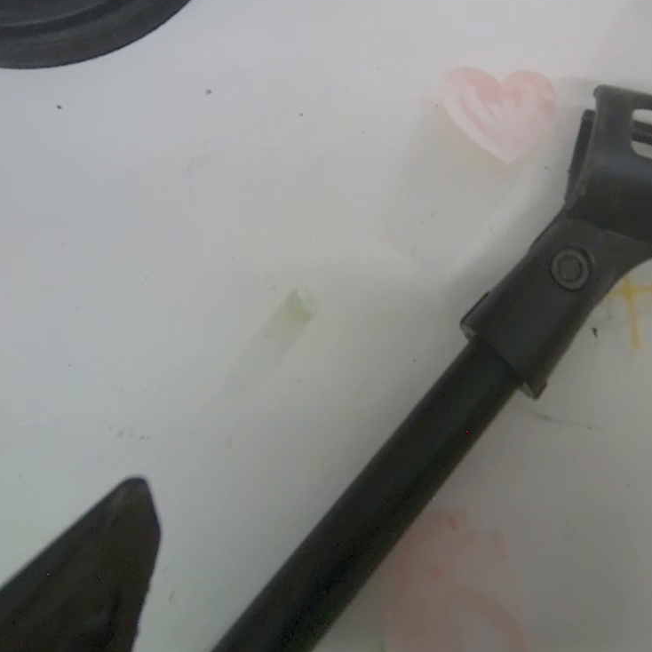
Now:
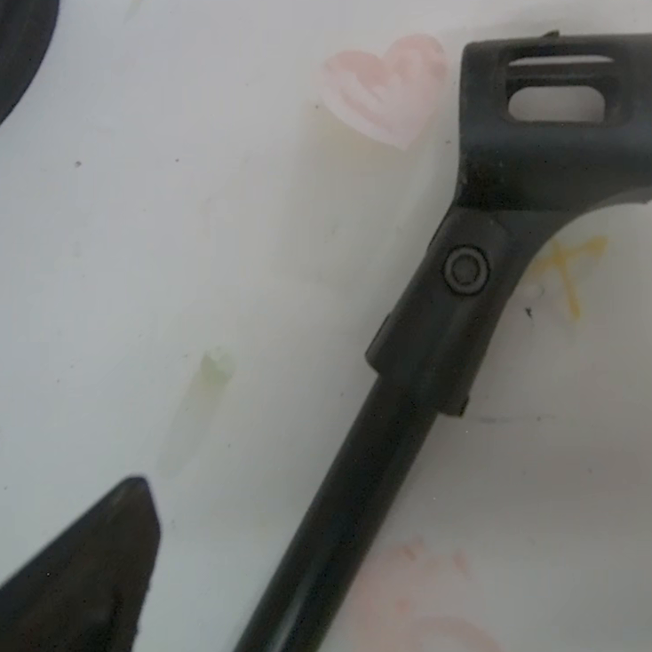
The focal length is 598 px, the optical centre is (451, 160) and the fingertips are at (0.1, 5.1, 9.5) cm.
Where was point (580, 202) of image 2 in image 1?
out of view
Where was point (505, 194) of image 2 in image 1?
[612, 216]
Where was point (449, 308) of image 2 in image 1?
[550, 297]
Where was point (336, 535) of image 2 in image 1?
[403, 480]
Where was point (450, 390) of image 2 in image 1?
[536, 369]
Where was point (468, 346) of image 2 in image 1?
[559, 335]
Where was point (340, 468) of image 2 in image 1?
[420, 416]
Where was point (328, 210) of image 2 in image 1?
[431, 196]
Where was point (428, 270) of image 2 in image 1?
[534, 261]
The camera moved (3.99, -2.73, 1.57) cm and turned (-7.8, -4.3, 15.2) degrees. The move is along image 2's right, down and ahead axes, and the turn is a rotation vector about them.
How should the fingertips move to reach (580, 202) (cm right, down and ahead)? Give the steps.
Match in image 1: out of view, so can't triangulate
Depth by eye ~ 13.6 cm
Right of the camera = (x - centre x) * depth / focal length = (580 - 451) * 13.6 / 598 = 2.9 cm
Down from the camera = (y - centre y) * depth / focal length = (202 - 160) * 13.6 / 598 = 1.0 cm
Offset = (right, down, depth) - fingertips = (2.9, 1.0, 13.6) - (0.1, 5.1, 9.5) = (2.8, -4.1, 4.1) cm
Between the fingers? no
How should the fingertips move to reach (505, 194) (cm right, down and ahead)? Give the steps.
Match in image 1: (612, 216)
Lens distortion: small
Corrected for the turn = (612, 216) rotated by (7.8, 4.3, -15.2) degrees = (660, 84)
Parallax in x = 660 - 505 = 155 px
Pixels from centre = 660 - 451 = 209 px
Depth = (focal length * move right - pixels from centre * move ahead) / parallax = (598 * 3.99 - 209 * 1.57) / 155 = (2386.02 - 328.13) / 155 = 2057.89 / 155 = 13.3 cm
Right of the camera = (x - centre x) * depth / focal length = (505 - 451) * 13.3 / 598 = 1.2 cm
Down from the camera = (y - centre y) * depth / focal length = (194 - 160) * 13.3 / 598 = 0.8 cm
Offset = (right, down, depth) - fingertips = (1.2, 0.8, 13.3) - (0.1, 5.1, 9.5) = (1.1, -4.3, 3.8) cm
Between the fingers? no
